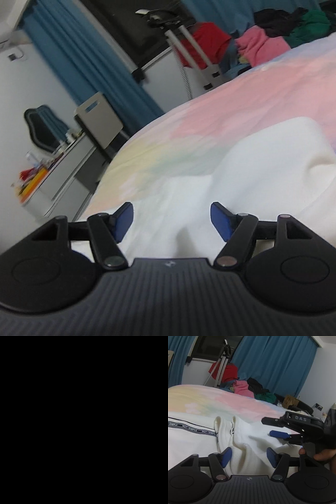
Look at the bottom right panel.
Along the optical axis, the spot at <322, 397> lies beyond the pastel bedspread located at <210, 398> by 1.0m.
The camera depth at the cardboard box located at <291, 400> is 1.7m.
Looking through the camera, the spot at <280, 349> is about 1.4m away.
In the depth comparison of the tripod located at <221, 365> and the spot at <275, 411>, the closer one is the spot at <275, 411>.
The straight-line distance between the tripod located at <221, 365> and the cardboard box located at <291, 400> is 1.3m.
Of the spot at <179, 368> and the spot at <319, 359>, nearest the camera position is the spot at <179, 368>.
